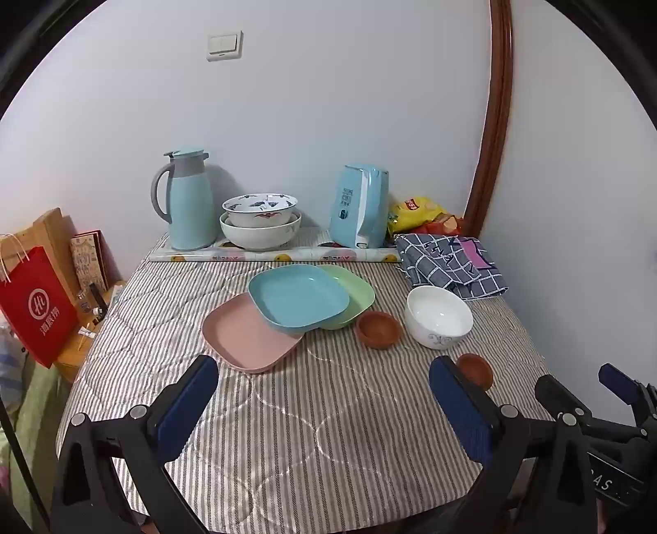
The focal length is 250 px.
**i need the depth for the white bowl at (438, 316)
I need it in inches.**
Approximately 16.3 in

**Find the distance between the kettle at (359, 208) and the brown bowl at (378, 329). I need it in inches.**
Approximately 11.1 in

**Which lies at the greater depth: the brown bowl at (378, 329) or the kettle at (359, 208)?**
The kettle

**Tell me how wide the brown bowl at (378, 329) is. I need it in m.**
Approximately 0.072 m

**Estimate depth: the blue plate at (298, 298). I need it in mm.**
Approximately 404 mm

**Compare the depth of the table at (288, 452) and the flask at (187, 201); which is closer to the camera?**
The table

